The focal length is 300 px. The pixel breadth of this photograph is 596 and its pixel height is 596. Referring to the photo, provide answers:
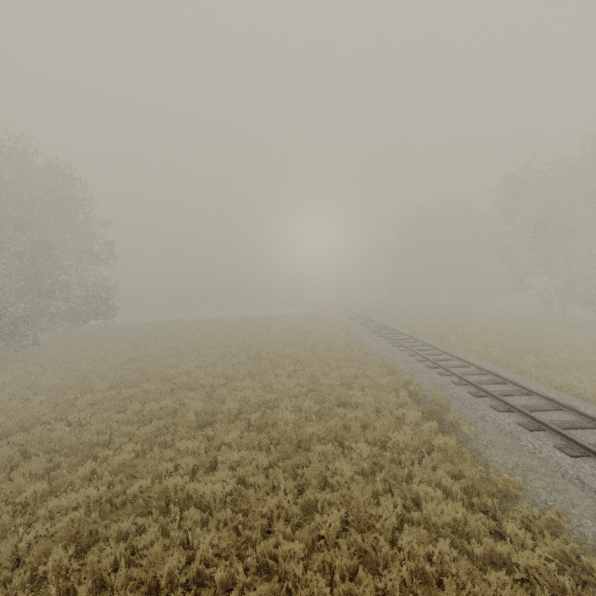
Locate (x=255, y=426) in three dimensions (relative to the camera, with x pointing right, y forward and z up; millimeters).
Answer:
(-1396, 9820, -4250)

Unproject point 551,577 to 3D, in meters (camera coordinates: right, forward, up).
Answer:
(3.90, 4.58, -4.30)

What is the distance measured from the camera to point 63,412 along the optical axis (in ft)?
35.7

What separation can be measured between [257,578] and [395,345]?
53.1 feet

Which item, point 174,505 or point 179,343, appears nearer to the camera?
point 174,505

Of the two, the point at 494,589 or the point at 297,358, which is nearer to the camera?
the point at 494,589

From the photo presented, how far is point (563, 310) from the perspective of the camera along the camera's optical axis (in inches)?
1199

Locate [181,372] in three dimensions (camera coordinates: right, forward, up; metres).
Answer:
(-6.48, 16.52, -4.10)

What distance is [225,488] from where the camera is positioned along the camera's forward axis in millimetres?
6309

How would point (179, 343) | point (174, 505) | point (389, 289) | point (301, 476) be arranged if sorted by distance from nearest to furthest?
1. point (174, 505)
2. point (301, 476)
3. point (179, 343)
4. point (389, 289)

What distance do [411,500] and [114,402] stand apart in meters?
11.4

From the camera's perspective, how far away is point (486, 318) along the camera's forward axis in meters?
31.9

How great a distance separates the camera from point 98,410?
11344 millimetres

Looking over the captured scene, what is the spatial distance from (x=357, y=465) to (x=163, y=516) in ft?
15.1

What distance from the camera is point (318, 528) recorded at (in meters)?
5.70

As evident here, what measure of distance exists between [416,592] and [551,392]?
10.1 metres

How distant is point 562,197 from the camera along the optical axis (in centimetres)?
2864

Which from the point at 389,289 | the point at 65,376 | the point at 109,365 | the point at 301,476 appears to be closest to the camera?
the point at 301,476

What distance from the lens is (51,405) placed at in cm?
1204

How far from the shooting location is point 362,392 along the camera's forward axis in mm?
12602

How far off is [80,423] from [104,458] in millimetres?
3853
